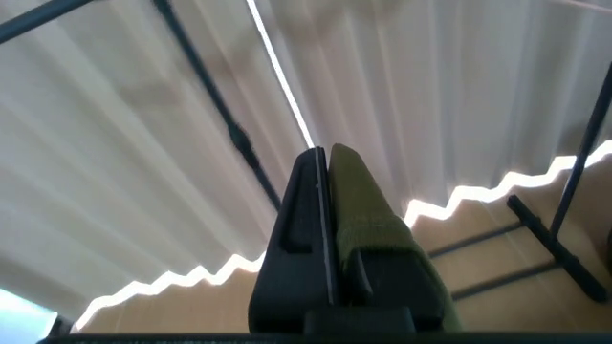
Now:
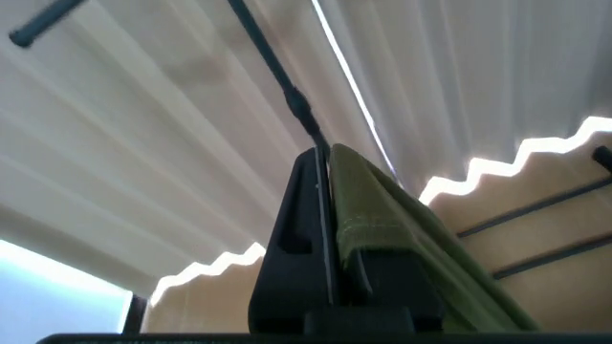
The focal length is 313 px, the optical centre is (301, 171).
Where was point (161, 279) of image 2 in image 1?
[93, 300]
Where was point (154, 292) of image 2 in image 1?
[83, 314]
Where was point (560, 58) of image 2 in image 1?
[482, 119]
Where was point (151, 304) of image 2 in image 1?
[77, 327]
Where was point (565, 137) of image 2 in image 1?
[489, 187]
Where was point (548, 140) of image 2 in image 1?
[475, 189]
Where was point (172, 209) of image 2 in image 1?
[114, 226]
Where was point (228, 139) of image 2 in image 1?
[178, 162]
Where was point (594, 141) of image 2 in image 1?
[511, 192]
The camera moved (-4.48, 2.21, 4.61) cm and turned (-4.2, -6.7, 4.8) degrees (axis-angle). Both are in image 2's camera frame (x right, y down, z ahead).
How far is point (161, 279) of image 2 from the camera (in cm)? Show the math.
In image 1: (93, 300)
Lens distortion: small
With the camera's turn undone = (93, 300) rotated by (4.2, 6.7, -4.8) degrees = (156, 281)
Parallax in x = 156 − 161 = -5 px, too small to triangulate
Depth by eye ≈ 151.4 cm
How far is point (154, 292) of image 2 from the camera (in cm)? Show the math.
In image 1: (83, 314)
Lens distortion: small
With the camera's turn undone = (83, 314) rotated by (4.2, 6.7, -4.8) degrees = (149, 293)
Parallax in x = 149 − 154 = -5 px, too small to triangulate
Depth by eye ≈ 154.0 cm
